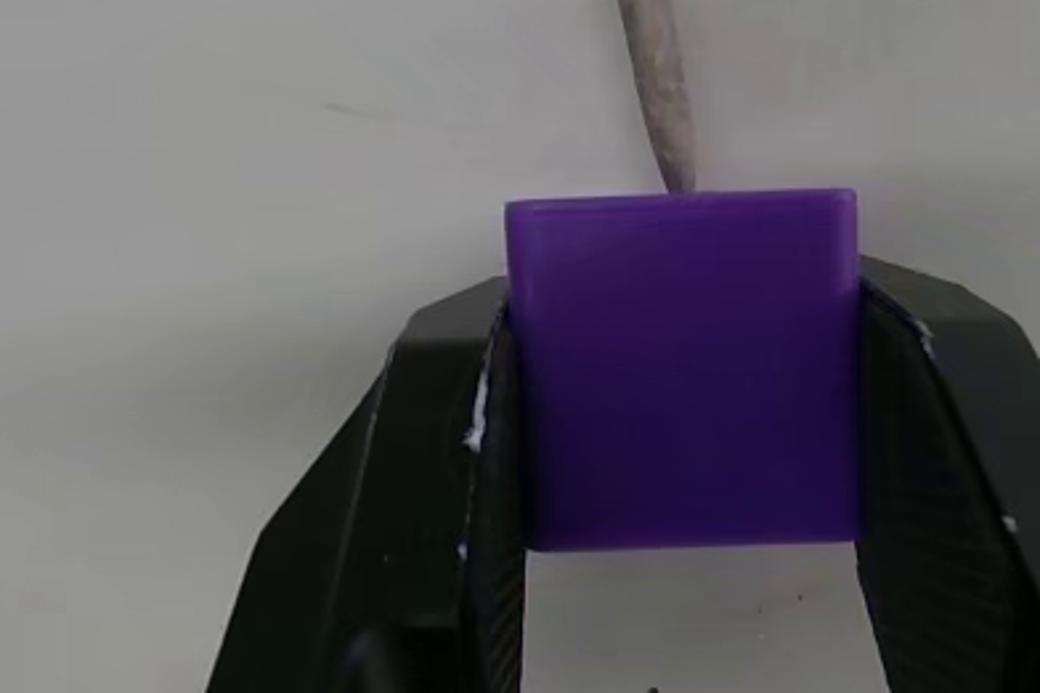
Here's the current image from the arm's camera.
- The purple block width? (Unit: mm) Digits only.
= 27
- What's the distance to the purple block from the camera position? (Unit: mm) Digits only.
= 84
